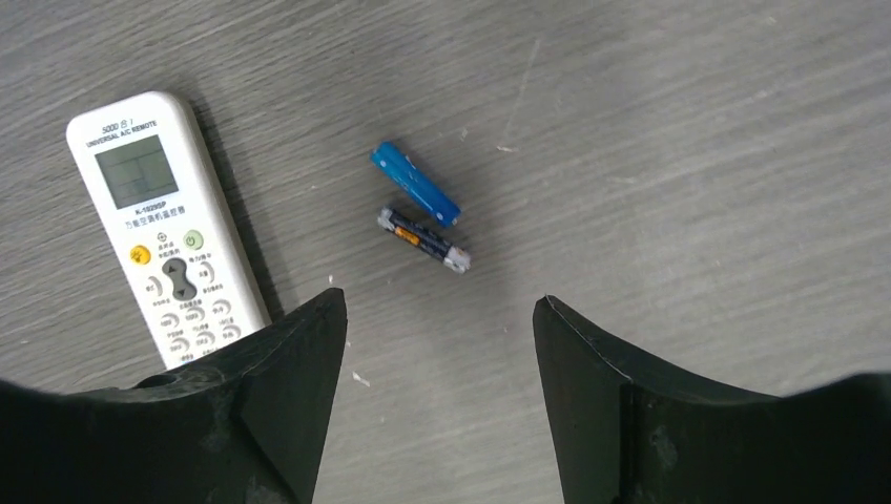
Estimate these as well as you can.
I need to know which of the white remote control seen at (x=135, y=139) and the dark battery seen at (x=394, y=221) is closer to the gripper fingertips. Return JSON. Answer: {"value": "dark battery"}
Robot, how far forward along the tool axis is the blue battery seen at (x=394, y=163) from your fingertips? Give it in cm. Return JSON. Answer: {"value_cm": 6.2}
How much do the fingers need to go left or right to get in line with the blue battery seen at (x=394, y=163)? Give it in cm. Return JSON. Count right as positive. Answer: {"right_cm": -1.9}
